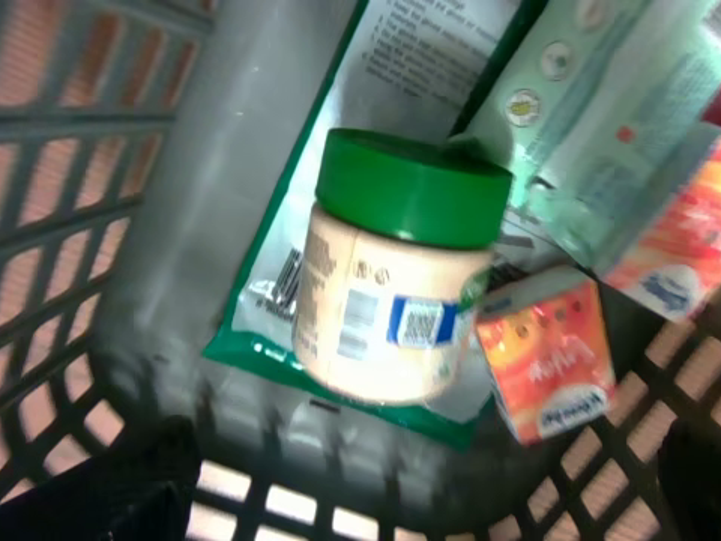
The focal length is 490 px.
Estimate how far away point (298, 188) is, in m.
0.20
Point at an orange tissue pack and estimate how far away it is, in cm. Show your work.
Location: (539, 329)
Endpoints: (491, 371), (605, 336)
Size in pixels = sqrt((605 - 491)^2 + (371 - 336)^2) = 119 px
Real size ≈ 5.2 cm
Depth = focal length * real size / size in pixels = 490 * 5.2 / 119 = 21.4 cm
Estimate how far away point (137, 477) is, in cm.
7.7
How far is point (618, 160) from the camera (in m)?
0.19
